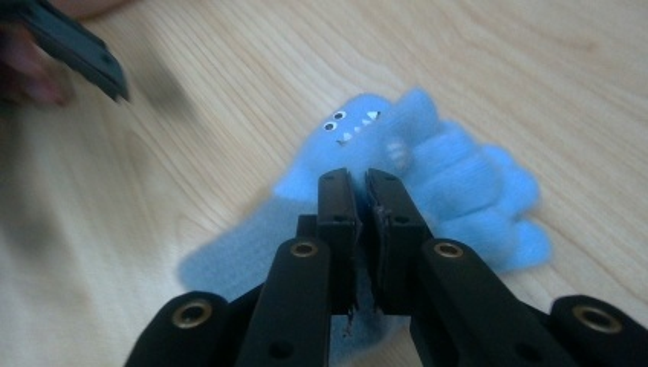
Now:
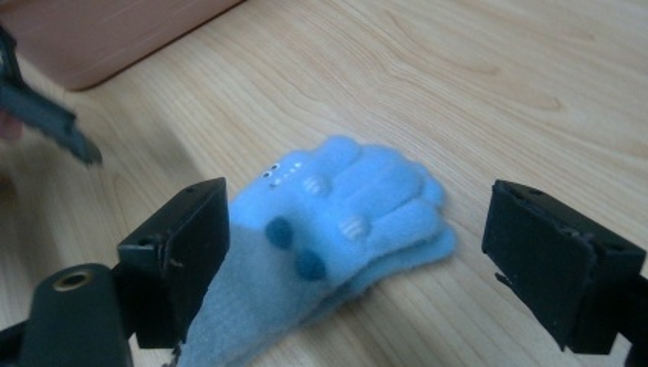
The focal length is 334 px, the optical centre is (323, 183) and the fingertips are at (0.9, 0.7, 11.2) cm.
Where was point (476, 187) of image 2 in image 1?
[570, 185]
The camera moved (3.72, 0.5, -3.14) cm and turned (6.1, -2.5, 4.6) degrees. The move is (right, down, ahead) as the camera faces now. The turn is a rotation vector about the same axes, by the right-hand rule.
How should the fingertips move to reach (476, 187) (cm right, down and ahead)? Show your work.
In image 1: (570, 185)
Lens distortion: small
Without the rotation = (570, 185) rotated by (-6.1, 2.5, -4.6) degrees = (595, 200)
Shift in x = 595 - 476 = 119 px
Pixels from centre = 595 - 323 = 272 px
Depth = (focal length × move right - pixels from centre × move ahead) / shift = (334 × 3.72 - 272 × (-3.14)) / 119 = (1242.48 - (-854.08)) / 119 = 2096.56 / 119 = 17.6 cm
Right of the camera = (x - centre x) × depth / focal length = (476 - 323) × 17.6 / 334 = 8.1 cm
Down from the camera = (y - centre y) × depth / focal length = (187 - 183) × 17.6 / 334 = 0.2 cm
From the fingertips = (right, down, depth) - fingertips = (8.1, 0.2, 17.6) - (0.9, 0.7, 11.2) = (7.2, -0.5, 6.4) cm
Is that point where the fingertips would close? no
